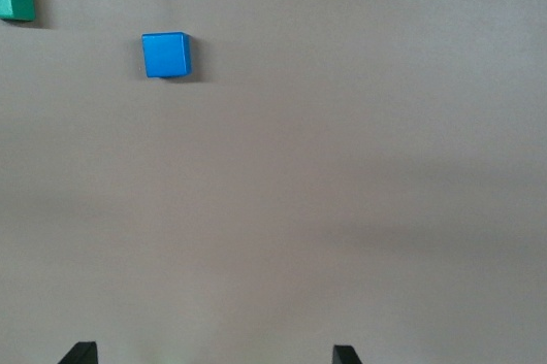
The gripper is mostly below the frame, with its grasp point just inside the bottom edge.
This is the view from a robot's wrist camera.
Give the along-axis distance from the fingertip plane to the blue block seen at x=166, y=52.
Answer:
Around 0.340 m
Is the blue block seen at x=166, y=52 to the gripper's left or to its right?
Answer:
Left
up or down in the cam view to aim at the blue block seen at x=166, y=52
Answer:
Up
